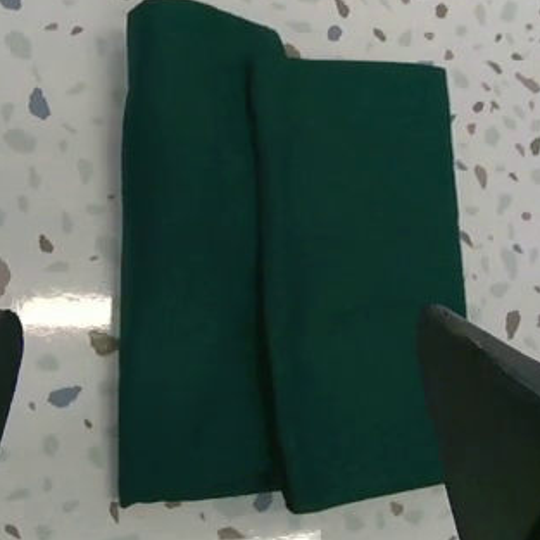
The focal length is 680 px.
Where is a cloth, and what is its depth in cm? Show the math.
Position in the image: (292, 228)
Edges: (288, 504), (295, 61)
Size in pixels = √((295 − 288)² + (504 − 61)²) = 443 px
Actual size ≈ 28.5 cm
Depth = focal length × actual size ÷ size in pixels = 680 × 28.5 ÷ 443 = 43.7 cm
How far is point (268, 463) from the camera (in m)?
0.42
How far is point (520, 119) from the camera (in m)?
0.60
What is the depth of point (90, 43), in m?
0.46
